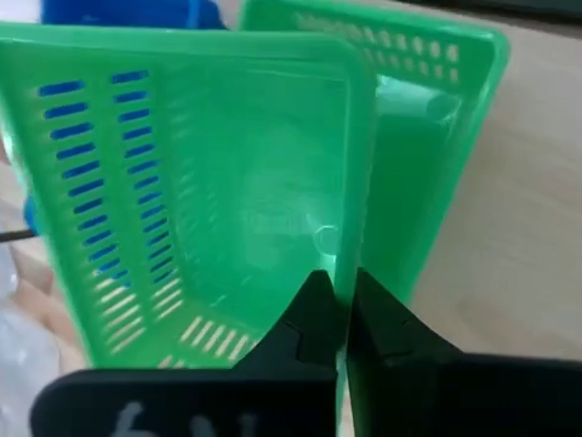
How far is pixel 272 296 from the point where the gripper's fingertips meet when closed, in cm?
8.3

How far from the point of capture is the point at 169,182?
0.561 feet

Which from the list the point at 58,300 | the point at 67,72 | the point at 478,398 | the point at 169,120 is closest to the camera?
the point at 478,398

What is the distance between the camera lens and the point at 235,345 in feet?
0.616

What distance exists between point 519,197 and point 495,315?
0.205 feet

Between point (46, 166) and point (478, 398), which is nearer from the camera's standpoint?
point (478, 398)

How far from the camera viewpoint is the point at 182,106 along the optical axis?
159 mm

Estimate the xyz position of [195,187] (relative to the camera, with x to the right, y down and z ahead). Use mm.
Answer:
(-42, -14, 176)

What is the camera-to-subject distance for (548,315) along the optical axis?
0.197 metres

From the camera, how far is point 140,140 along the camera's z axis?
0.156m

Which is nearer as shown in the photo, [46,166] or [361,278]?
[361,278]

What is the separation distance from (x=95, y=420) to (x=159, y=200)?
5.59 inches

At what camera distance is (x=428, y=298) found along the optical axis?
22.3 centimetres

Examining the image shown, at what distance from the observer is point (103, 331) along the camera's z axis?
163 millimetres

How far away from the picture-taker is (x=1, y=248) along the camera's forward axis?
48.9 cm

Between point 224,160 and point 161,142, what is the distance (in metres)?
0.027

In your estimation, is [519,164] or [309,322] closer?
[309,322]

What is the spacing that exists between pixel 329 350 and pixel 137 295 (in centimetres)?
13.3

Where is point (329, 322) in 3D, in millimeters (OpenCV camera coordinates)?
(7, 20, 75)

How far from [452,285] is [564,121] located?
0.096 metres

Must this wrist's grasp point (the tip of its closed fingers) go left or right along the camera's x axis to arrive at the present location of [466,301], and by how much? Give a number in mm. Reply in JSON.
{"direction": "right", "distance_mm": 85}

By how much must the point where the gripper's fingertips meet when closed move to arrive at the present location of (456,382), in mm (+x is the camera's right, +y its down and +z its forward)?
(7, -3, -69)

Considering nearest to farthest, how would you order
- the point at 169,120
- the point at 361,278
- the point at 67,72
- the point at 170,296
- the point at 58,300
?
the point at 361,278, the point at 67,72, the point at 169,120, the point at 170,296, the point at 58,300

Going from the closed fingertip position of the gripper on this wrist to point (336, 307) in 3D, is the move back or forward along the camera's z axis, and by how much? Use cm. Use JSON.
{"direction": "back", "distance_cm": 2.2}

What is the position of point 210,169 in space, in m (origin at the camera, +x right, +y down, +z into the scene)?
(-0.035, -0.021, 0.173)

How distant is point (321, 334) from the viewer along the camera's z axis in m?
0.070
